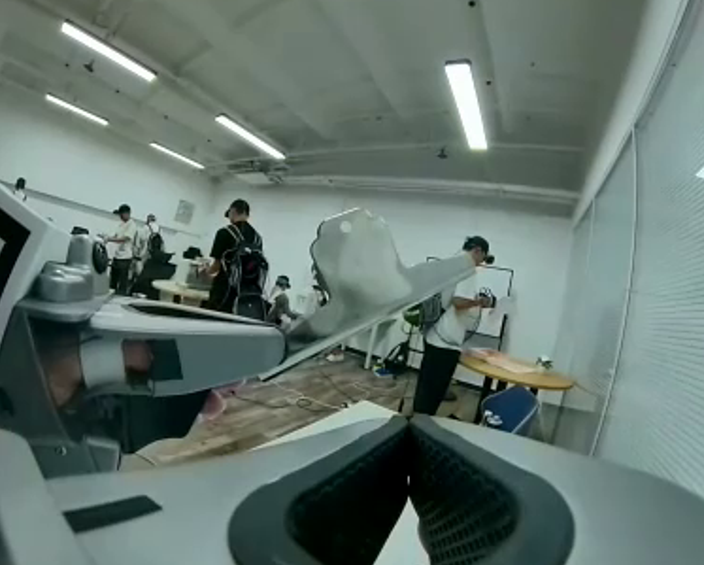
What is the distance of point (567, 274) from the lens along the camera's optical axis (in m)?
3.002

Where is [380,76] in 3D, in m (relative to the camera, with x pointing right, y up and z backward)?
(0.269, 2.624, -3.138)

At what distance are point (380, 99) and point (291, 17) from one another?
1597 millimetres

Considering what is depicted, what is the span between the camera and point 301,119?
14.721 ft

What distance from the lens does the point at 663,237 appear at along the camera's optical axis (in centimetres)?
73.4

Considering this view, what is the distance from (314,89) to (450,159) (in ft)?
7.626

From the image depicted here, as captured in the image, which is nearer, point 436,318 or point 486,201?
point 436,318

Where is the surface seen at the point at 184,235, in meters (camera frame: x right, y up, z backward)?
(-3.986, 1.071, -6.411)

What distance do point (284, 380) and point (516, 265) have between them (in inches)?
127.83

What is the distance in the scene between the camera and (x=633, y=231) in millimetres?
1040

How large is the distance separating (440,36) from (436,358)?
317.8cm

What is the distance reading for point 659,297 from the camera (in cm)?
72.2

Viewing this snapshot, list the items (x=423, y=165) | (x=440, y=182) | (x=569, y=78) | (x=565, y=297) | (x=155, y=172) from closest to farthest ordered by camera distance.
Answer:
(x=569, y=78) → (x=565, y=297) → (x=440, y=182) → (x=423, y=165) → (x=155, y=172)

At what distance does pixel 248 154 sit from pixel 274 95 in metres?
2.062

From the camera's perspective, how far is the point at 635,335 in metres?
0.884

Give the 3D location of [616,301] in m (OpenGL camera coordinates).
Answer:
(1.484, -0.122, -1.188)

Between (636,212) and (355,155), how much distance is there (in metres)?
4.646

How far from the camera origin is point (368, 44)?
2.671 m

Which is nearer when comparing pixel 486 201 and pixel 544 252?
pixel 544 252

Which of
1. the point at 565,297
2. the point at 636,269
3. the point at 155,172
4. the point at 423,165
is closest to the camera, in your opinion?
the point at 636,269

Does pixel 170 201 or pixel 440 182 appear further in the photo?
pixel 170 201

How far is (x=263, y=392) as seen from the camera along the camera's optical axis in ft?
8.732

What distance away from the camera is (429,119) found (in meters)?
3.695
